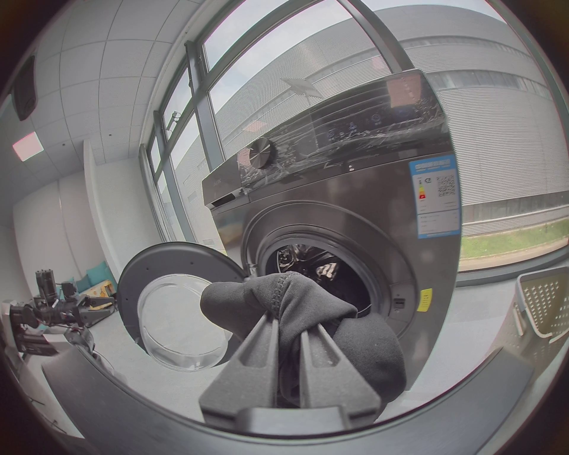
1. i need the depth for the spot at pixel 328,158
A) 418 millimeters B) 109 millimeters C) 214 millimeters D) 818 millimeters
C
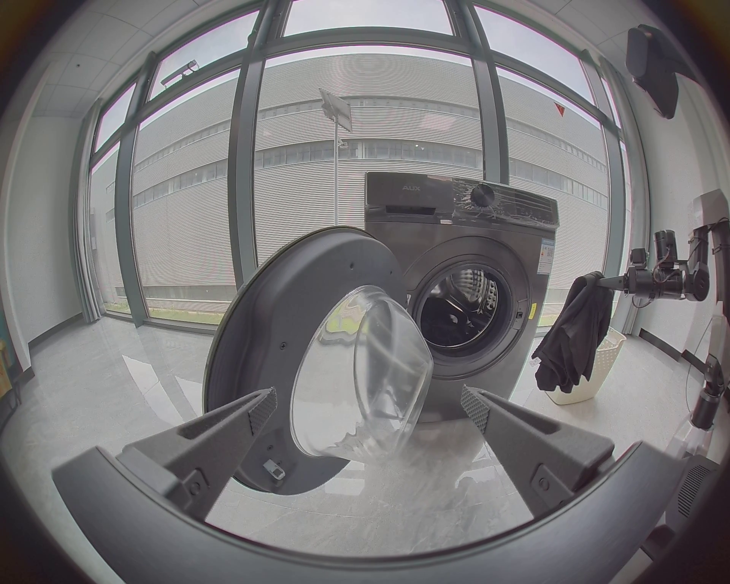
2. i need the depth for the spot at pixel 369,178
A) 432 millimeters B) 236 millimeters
A
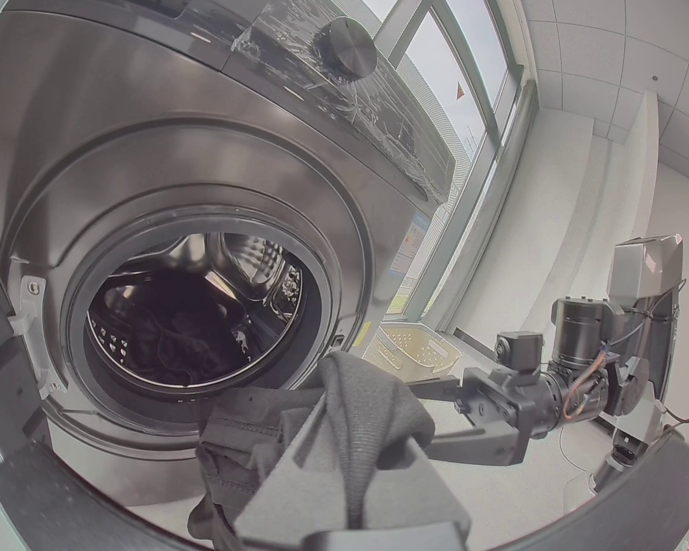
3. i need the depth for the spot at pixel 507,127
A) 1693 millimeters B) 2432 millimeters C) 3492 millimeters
A
